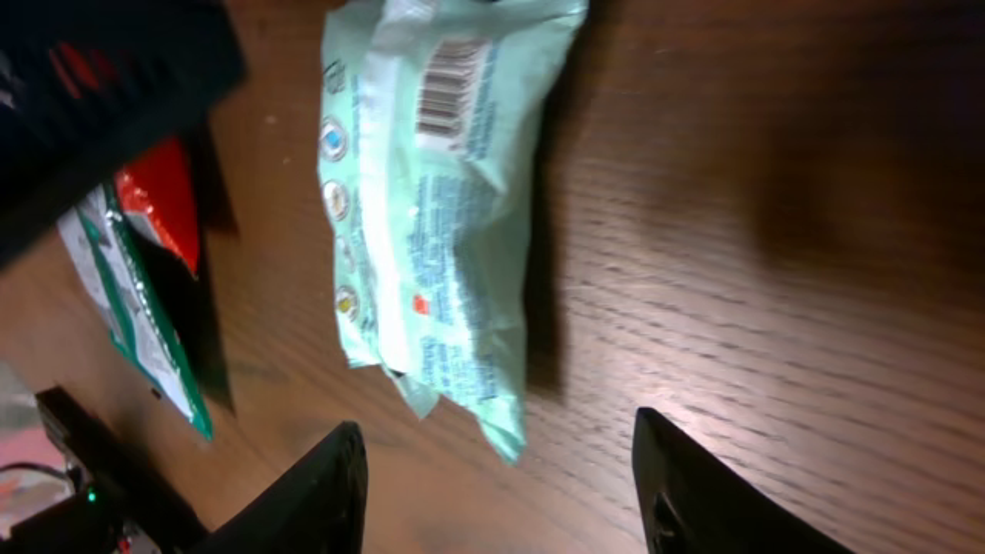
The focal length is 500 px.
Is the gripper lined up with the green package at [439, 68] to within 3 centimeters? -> No
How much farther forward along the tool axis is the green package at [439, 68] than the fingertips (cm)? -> 5.6 centimeters along the approach axis.
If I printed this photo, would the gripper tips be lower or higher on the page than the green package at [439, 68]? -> The gripper tips are lower in the photo.
